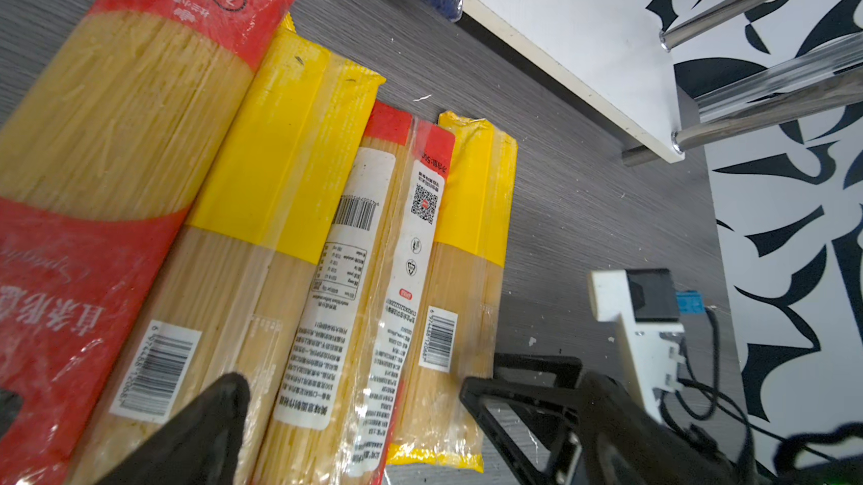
in-plane offset from the tool axis to the spaghetti bag @ column 437, row 436 (inches; use signs: + is right and down) = [+0.9, +5.7]
gripper advance to level with the spaghetti bag @ column 437, row 436 (inches) = 3.0
